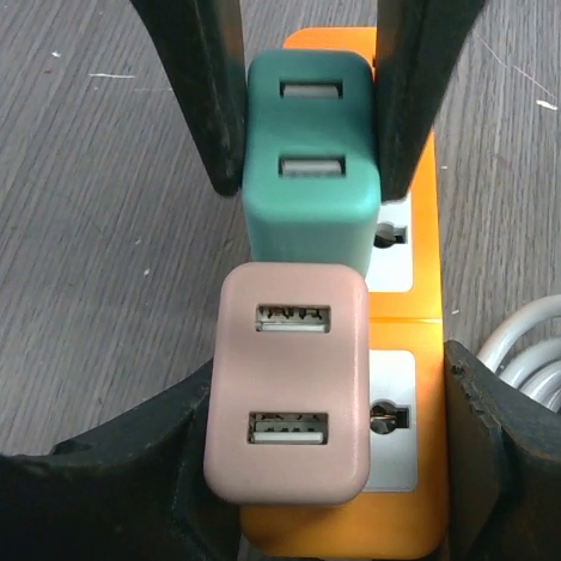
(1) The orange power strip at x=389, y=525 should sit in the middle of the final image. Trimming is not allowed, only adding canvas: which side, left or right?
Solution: Right.
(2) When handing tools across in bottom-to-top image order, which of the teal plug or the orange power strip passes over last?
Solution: The teal plug.
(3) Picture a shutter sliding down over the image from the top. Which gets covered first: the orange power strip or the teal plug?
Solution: The teal plug.
